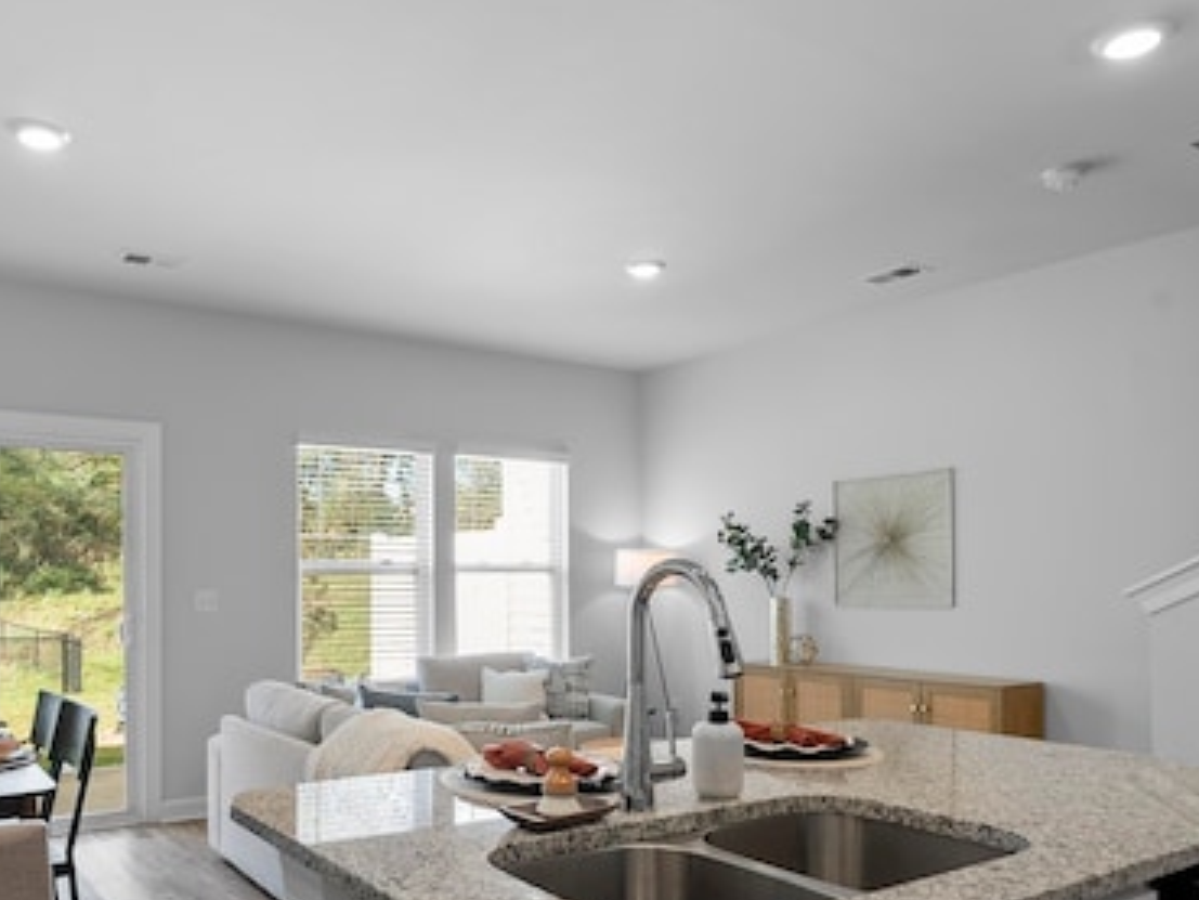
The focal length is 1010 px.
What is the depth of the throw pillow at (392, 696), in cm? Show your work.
Opposite edges: (359, 691), (418, 701)
Real size ≈ 29.7 cm
Apparent size = √((418 - 359)² + (701 - 691)²) = 60 px
Depth = focal length × real size / apparent size = 1010 × 29.7 / 60 = 499.9 cm
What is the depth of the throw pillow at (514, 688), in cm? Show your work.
Opposite edges: (481, 686), (545, 687)
Real size ≈ 36.3 cm
Apparent size = √((545 - 481)² + (687 - 686)²) = 64 px
Depth = focal length × real size / apparent size = 1010 × 36.3 / 64 = 572.9 cm
